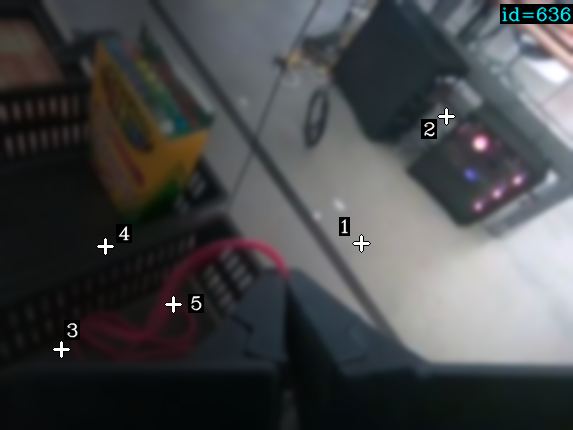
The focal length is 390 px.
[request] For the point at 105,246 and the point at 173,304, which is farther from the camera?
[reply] The point at 173,304
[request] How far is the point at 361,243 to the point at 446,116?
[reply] 105.4 centimeters
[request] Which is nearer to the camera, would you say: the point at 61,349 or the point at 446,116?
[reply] The point at 61,349
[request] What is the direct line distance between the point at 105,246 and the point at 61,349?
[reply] 6.5 centimeters
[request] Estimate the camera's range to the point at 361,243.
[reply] 183.4 centimeters
